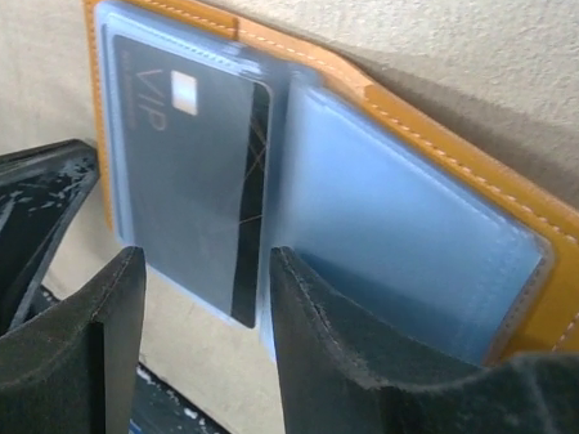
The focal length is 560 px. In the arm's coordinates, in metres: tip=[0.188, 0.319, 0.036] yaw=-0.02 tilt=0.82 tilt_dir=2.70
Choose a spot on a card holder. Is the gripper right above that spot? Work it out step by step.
Card holder: pixel (548, 285)
Spot straight below the gripper: (238, 237)
Gap right in the image ~ 0.073 m
Gap up in the image ~ 0.027 m, after correcting for the viewing angle (in raw pixels, the point is below the landing spot)
Image right, in the arm's axes = (cos(yaw), sin(yaw)) = (cos(-0.02), sin(-0.02)) = (1.000, -0.020)
Image up, in the arm's axes = (-sin(yaw), cos(yaw)) = (0.020, 1.000)
Move = gap right * image right + gap up * image up = 0.073 * (1.000, -0.020) + 0.027 * (0.020, 1.000) = (0.074, 0.026) m
Goal = tip + move = (0.188, 0.319) + (0.074, 0.026) = (0.262, 0.345) m
Distance to move = sqrt(0.074**2 + 0.026**2) = 0.078 m
Lined up (within 0.02 m)? 0.078 >= 0.02, so no
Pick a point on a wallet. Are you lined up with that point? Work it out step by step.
Wallet: pixel (268, 153)
Spot straight below the gripper: (238, 237)
Gap right in the image ~ 0.009 m
Gap up in the image ~ 0.030 m
Image right, in the arm's axes = (cos(yaw), sin(yaw)) = (cos(-0.02), sin(-0.02)) = (1.000, -0.020)
Image up, in the arm's axes = (-sin(yaw), cos(yaw)) = (0.020, 1.000)
Move = gap right * image right + gap up * image up = 0.009 * (1.000, -0.020) + 0.030 * (0.020, 1.000) = (0.010, 0.030) m
Goal = tip + move = (0.188, 0.319) + (0.010, 0.030) = (0.198, 0.349) m
Distance to move = sqrt(0.010**2 + 0.030**2) = 0.032 m
Lined up (within 0.02 m)? 0.032 >= 0.02, so no
